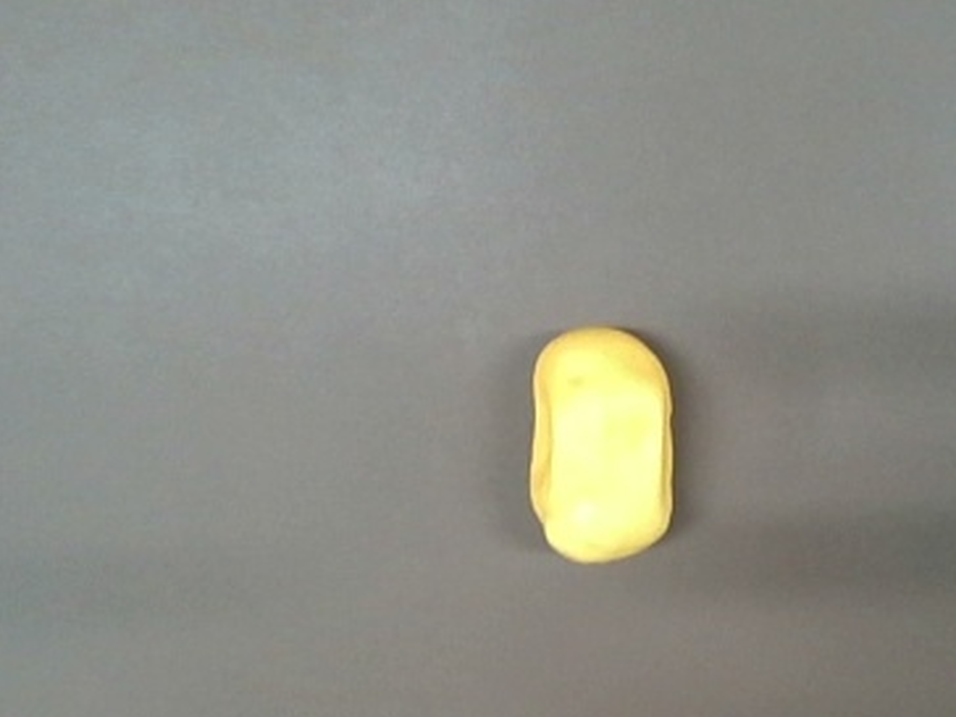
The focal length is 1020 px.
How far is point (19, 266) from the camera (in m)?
0.42
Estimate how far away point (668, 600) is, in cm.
43.6
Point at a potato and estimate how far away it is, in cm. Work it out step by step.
Location: (605, 445)
Opposite edges: (601, 326), (601, 563)
Span in pixels = 563 - 326 = 237 px
True span ≈ 8.7 cm
Distance = focal length × true span / span in pixels = 1020 × 8.7 / 237 = 37.4 cm
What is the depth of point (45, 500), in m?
0.44
